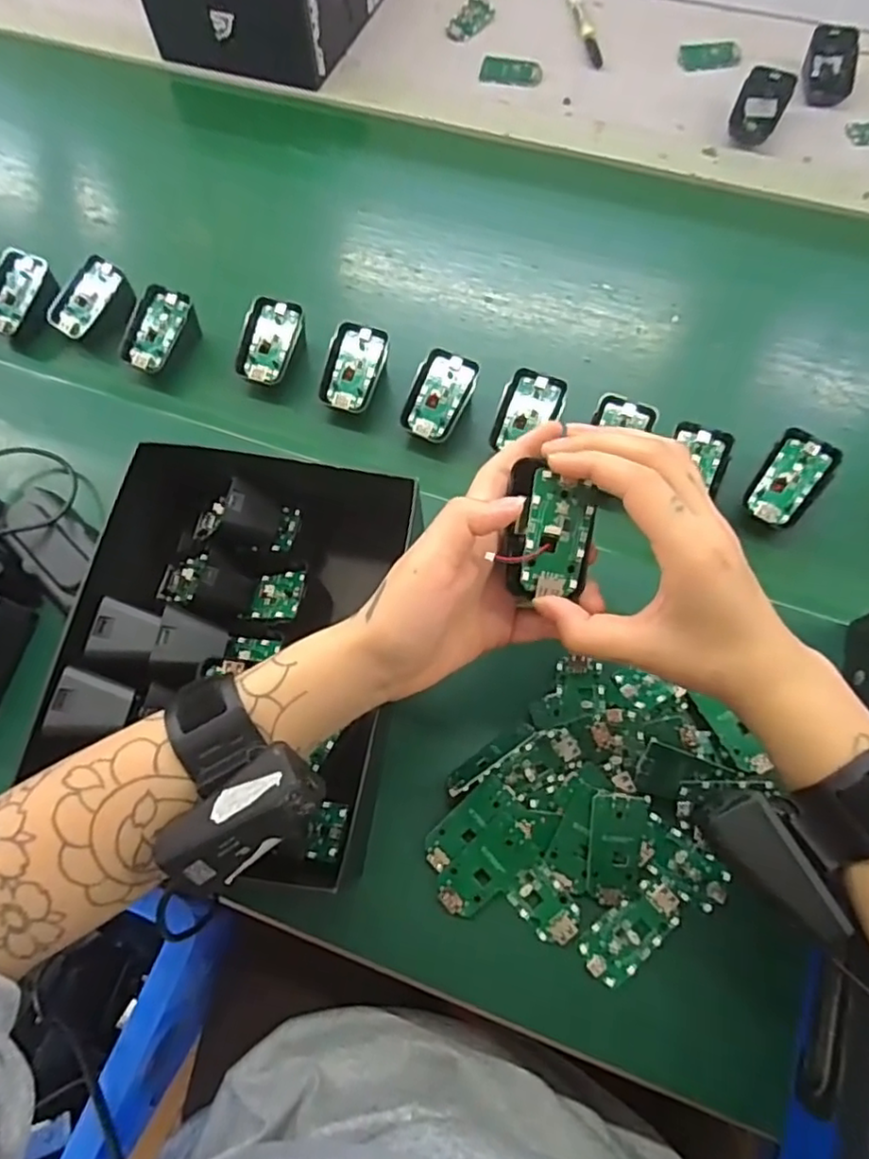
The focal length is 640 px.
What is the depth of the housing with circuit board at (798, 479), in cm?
45.1
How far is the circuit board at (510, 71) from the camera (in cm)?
66.9
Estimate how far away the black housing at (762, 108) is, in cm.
61.4
